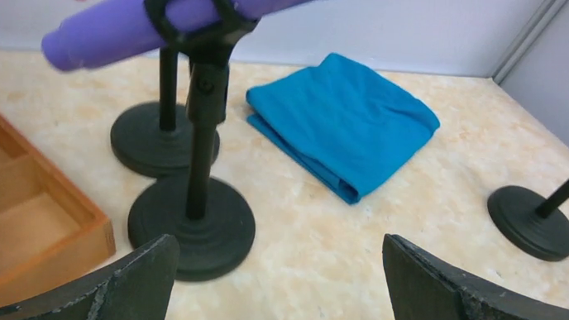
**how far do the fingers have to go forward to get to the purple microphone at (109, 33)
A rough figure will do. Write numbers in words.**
four inches

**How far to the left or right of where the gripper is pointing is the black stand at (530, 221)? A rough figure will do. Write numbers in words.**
right twelve inches

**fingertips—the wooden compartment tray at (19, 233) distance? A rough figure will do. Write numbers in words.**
ten inches

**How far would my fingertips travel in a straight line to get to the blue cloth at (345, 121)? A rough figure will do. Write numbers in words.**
fourteen inches

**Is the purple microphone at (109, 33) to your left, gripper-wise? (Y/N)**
Y

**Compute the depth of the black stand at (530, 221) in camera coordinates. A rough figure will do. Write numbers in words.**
seventeen inches

